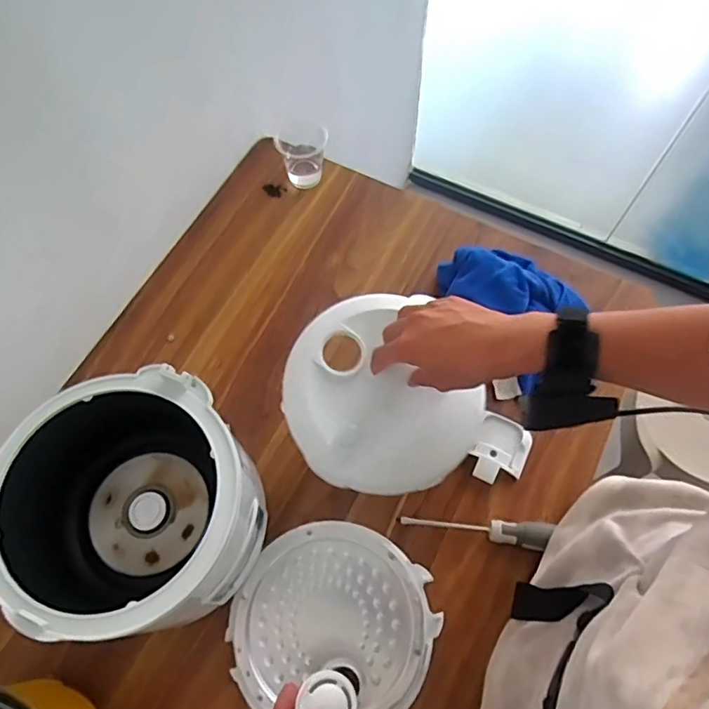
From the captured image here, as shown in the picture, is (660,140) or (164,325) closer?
(164,325)

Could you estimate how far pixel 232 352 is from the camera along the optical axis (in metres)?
0.698

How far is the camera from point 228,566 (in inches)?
19.75

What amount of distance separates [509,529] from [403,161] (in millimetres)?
1387

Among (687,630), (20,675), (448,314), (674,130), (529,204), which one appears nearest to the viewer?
(687,630)

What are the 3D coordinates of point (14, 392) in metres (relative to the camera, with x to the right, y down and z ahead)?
(-0.443, 0.050, 0.720)

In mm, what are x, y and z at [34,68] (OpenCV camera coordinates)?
(-378, -338, 653)

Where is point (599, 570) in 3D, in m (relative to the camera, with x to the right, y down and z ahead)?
(0.201, 0.177, 0.454)

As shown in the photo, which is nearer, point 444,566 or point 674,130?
point 444,566

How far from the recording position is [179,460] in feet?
1.826

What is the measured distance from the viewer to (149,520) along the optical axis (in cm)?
52.4

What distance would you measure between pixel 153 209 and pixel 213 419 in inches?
16.92

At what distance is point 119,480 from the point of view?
54.7 centimetres

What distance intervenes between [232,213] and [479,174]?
104.2cm

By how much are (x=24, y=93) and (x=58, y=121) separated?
0.143 ft

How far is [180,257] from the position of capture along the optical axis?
2.554 ft

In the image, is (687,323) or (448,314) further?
(448,314)

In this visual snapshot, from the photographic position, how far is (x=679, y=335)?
0.405m

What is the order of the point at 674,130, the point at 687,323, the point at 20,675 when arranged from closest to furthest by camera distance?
the point at 687,323, the point at 20,675, the point at 674,130

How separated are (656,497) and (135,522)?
0.488 meters

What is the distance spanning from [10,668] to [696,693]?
58.4cm

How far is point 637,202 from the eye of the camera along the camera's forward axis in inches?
55.31

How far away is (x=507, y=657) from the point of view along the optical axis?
48.6cm
